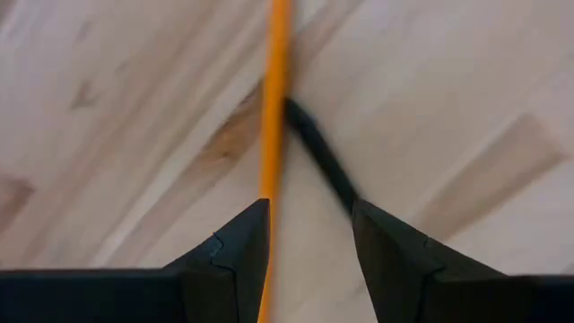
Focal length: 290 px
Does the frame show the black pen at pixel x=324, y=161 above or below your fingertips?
In the frame, the black pen at pixel x=324, y=161 is above the fingertips.
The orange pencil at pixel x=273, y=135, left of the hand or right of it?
Left.
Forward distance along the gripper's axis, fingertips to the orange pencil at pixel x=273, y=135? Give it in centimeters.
I'd say 2.5 cm.
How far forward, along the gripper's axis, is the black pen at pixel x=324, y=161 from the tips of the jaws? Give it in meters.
Around 0.025 m forward.
